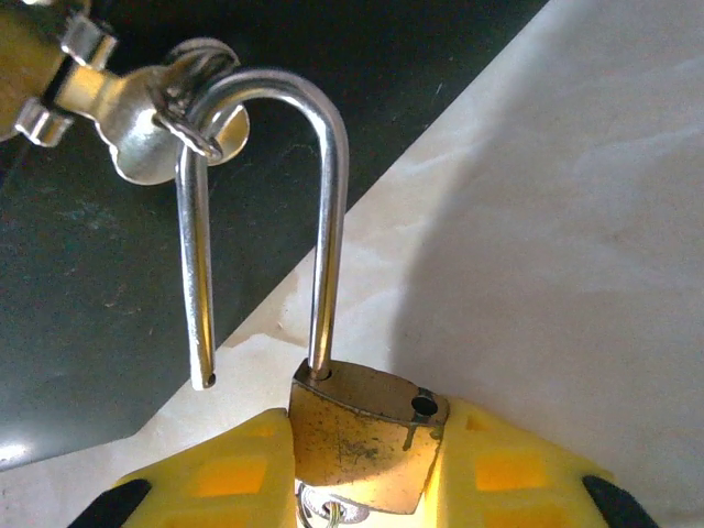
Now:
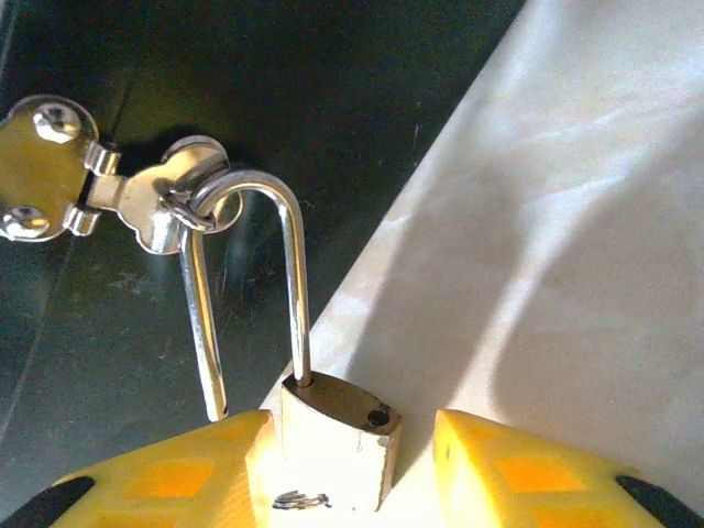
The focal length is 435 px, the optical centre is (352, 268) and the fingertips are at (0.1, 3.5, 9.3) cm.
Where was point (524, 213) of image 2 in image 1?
[582, 162]
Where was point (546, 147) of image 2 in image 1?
[610, 92]
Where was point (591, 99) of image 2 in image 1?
[666, 40]
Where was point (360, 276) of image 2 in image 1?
[370, 224]
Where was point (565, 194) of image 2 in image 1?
[633, 143]
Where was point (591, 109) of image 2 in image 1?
[666, 52]
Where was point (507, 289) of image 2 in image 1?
[557, 244]
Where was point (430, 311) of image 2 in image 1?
[462, 267]
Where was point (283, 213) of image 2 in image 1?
[321, 135]
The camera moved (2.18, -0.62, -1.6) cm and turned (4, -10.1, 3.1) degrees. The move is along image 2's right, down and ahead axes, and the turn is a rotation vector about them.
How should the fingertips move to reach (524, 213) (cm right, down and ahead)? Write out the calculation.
Match in image 1: (582, 162)
Lens distortion: small
Without the rotation = (582, 162) rotated by (-4, 10.1, -3.1) degrees = (680, 168)
Disparity in x = 680 - 524 = 156 px
Pixels from centre = 680 - 352 = 328 px
Depth = (focal length * move right - pixels from centre * move ahead) / disparity = (435 * 2.18 - 328 * (-1.6)) / 156 = (948.3 - (-524.8)) / 156 = 1473.1 / 156 = 9.4 cm
Right of the camera = (x - centre x) * depth / focal length = (524 - 352) * 9.4 / 435 = 3.7 cm
Down from the camera = (y - centre y) * depth / focal length = (213 - 268) * 9.4 / 435 = -1.2 cm
Offset = (right, down, depth) - fingertips = (3.7, -1.2, 9.4) - (0.1, 3.5, 9.3) = (3.6, -4.7, 0.1) cm
Would closing now pinch that exact spot? no
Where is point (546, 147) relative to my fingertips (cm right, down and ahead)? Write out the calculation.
Match in image 1: (610, 92)
Lens distortion: small
Without the rotation = (610, 92) rotated by (-4, 10.1, -3.1) degrees = (706, 89)
Disparity in x = 706 - 546 = 160 px
Pixels from centre = 706 - 352 = 354 px
Depth = (focal length * move right - pixels from centre * move ahead) / disparity = (435 * 2.18 - 354 * (-1.6)) / 160 = (948.3 - (-566.4)) / 160 = 1514.7 / 160 = 9.5 cm
Right of the camera = (x - centre x) * depth / focal length = (546 - 352) * 9.5 / 435 = 4.2 cm
Down from the camera = (y - centre y) * depth / focal length = (147 - 268) * 9.5 / 435 = -2.6 cm
Offset = (right, down, depth) - fingertips = (4.2, -2.6, 9.5) - (0.1, 3.5, 9.3) = (4.1, -6.1, 0.2) cm
Would closing now pinch that exact spot? no
